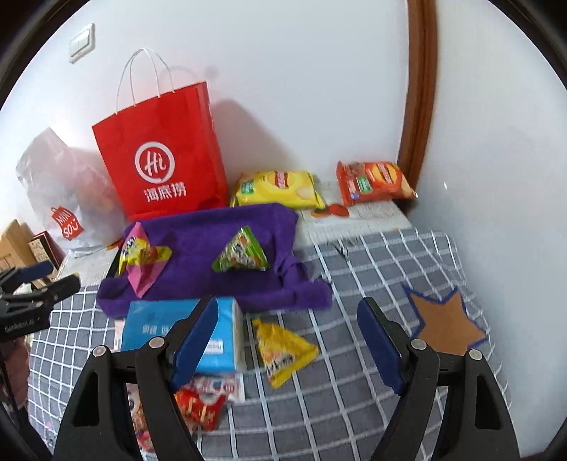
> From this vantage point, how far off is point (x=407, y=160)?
That's 500 millimetres.
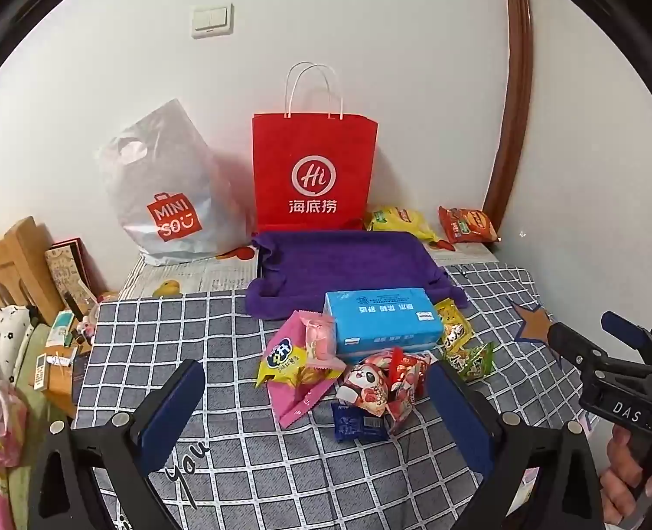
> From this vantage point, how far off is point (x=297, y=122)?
That's 427 millimetres.
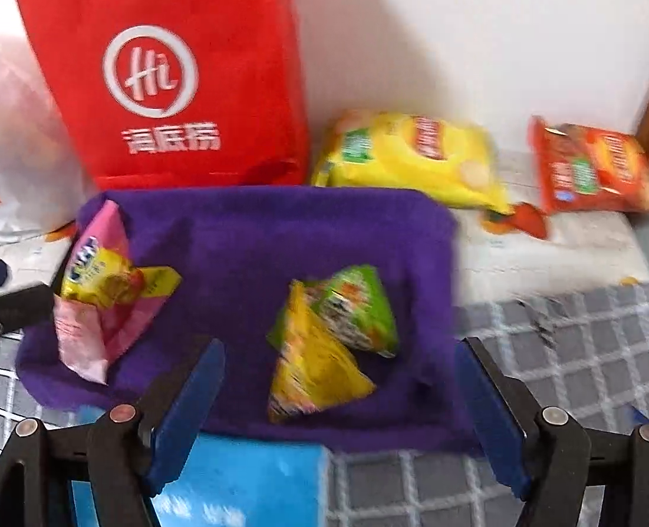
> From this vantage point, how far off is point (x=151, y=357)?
That's 255 millimetres.
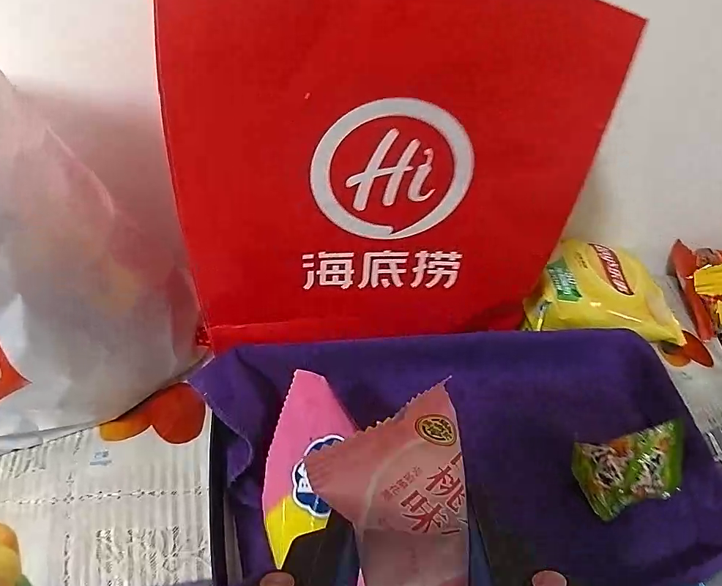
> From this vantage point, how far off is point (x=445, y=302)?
That's 294 millimetres.
